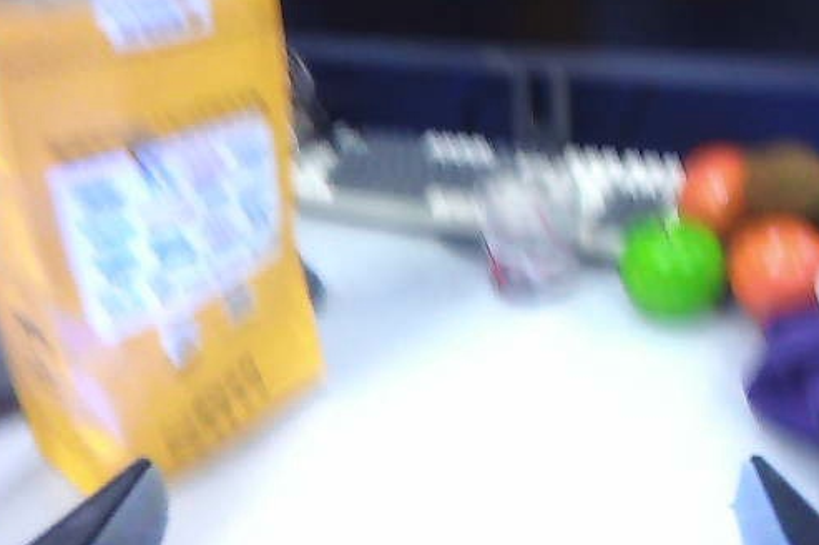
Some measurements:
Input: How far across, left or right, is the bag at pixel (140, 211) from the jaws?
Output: 0.19 meters to the left, more or less.
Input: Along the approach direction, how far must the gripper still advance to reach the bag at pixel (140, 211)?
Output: 0.25 meters ahead.
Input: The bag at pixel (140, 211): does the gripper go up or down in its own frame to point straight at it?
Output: It's down.
